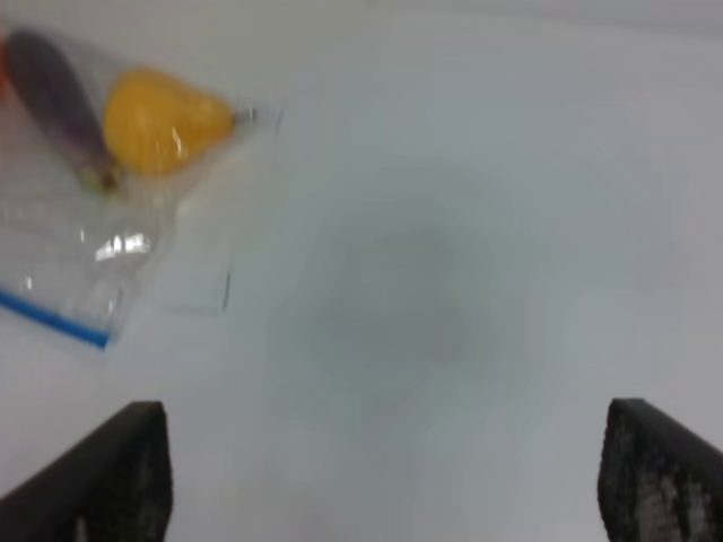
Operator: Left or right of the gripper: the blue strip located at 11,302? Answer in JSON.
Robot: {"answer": "left"}
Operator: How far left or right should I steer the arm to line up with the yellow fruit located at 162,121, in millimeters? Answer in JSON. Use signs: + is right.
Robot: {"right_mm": -133}
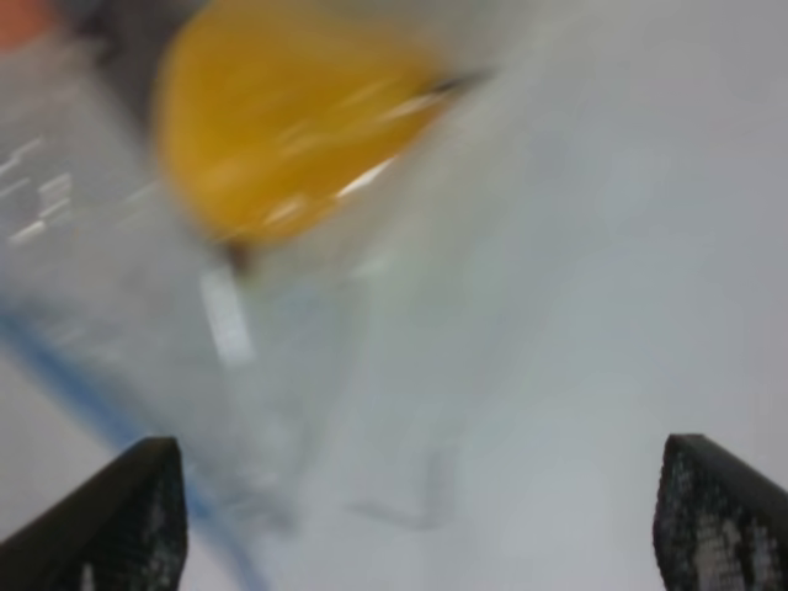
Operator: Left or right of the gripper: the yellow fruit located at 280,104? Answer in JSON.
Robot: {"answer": "left"}
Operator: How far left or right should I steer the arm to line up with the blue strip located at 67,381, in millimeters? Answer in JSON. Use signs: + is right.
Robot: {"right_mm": -157}
